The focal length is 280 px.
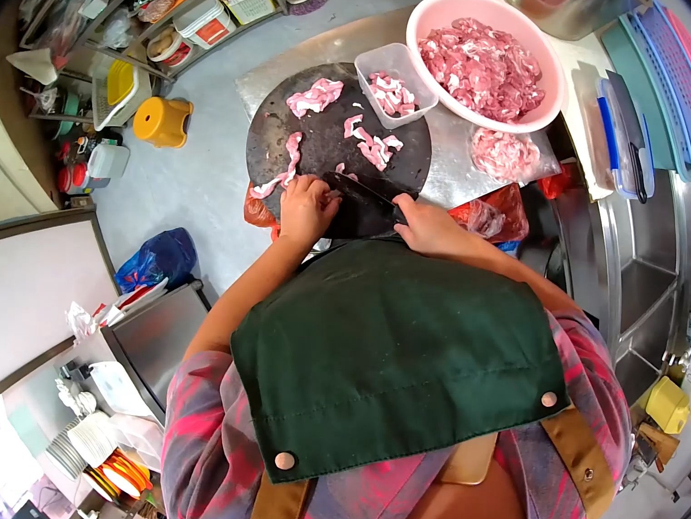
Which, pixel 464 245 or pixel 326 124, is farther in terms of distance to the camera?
pixel 326 124

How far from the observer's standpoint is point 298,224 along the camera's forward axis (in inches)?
16.41

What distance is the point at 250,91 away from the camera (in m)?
0.496

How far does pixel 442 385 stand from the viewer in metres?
0.164

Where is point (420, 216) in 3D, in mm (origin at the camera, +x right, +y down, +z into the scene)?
(102, -59, 369)

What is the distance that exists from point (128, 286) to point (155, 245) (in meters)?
0.285

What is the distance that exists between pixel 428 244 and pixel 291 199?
0.731 ft

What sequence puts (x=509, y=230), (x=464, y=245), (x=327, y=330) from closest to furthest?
(x=327, y=330)
(x=464, y=245)
(x=509, y=230)

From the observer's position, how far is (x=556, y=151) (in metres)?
0.848

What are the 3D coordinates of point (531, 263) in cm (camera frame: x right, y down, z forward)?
(85.3, 1.5, 107.5)

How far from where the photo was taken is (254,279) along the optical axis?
1.210 ft

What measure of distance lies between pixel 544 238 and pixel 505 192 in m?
0.533

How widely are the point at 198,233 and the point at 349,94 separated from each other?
3.993 ft

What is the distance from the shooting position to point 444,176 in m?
0.519

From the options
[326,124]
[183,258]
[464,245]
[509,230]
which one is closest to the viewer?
[464,245]

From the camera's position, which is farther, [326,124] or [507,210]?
[507,210]

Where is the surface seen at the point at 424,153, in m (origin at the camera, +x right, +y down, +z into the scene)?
(0.145, -0.196, 0.476)

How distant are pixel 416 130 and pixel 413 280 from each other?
36.2cm

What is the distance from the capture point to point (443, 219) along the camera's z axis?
359 millimetres

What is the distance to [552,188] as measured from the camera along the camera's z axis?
62.9 cm

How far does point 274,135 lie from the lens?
489 mm

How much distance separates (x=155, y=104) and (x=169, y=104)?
0.282 feet
